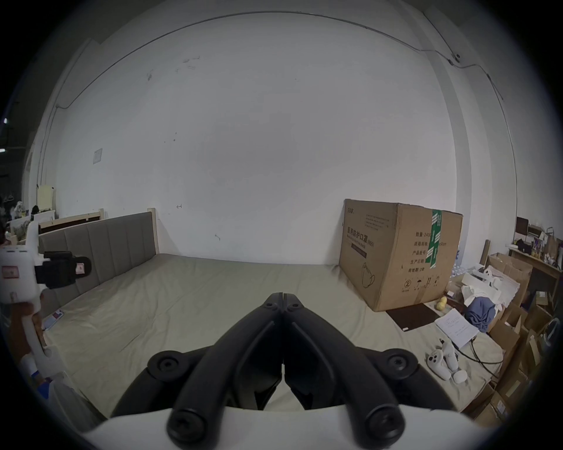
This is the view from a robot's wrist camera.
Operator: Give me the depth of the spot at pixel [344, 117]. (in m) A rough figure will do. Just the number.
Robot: 1.04
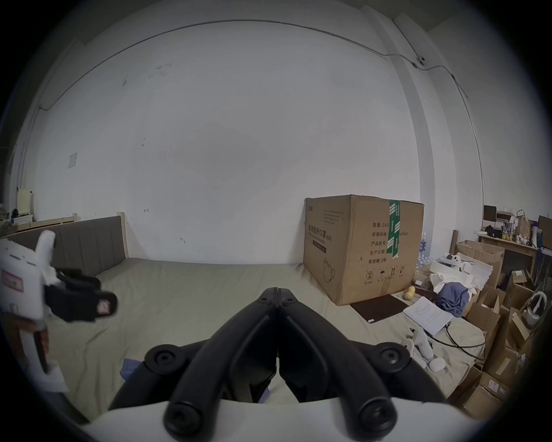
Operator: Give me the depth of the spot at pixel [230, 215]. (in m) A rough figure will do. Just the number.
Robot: 1.14
